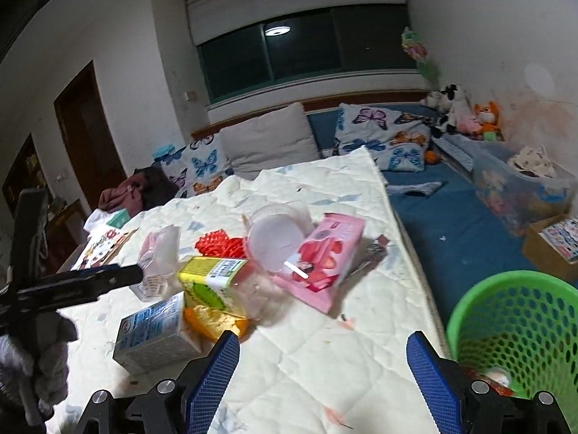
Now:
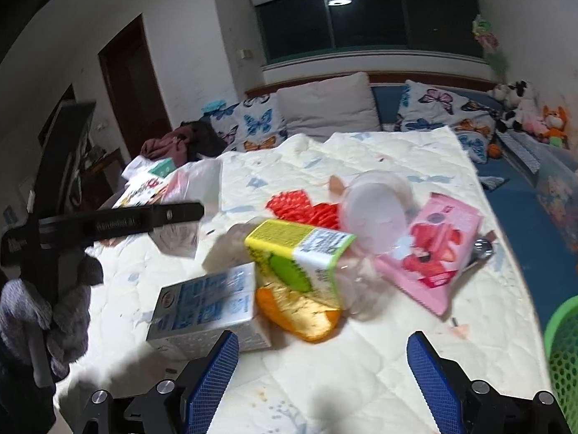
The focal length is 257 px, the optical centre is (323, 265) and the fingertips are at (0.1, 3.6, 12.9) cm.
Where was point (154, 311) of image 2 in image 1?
[117, 337]
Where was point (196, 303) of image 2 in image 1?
[145, 326]
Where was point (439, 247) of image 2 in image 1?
[322, 258]
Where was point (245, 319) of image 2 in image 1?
[176, 333]
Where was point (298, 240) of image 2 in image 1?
[210, 269]
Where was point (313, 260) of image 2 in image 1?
[217, 282]
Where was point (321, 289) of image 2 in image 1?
[229, 304]
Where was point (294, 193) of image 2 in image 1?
[216, 233]
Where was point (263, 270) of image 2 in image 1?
[193, 296]
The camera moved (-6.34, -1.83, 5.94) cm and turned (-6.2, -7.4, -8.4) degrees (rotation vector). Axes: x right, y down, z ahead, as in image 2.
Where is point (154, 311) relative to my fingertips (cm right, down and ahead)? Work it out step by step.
Match in image 1: (117, 337)
Lens distortion: too large to triangulate
Depth ~ 19.5 cm
Right of the camera ~ -15.4 cm
Down from the camera ~ 4.2 cm
Offset = (right, down, depth) - fingertips = (-15.4, 4.2, 19.5) - (0.1, 3.6, 12.9) = (-15.5, 0.6, 6.6) cm
Between the fingers? no
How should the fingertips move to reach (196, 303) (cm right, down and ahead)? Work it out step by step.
Match in image 1: (145, 326)
Lens distortion: too large to triangulate
Depth ~ 19.5 cm
Right of the camera ~ -10.7 cm
Down from the camera ~ 3.2 cm
Offset = (right, down, depth) - fingertips = (-10.7, 3.2, 19.5) - (0.1, 3.6, 12.9) = (-10.8, -0.4, 6.6) cm
Between the fingers? no
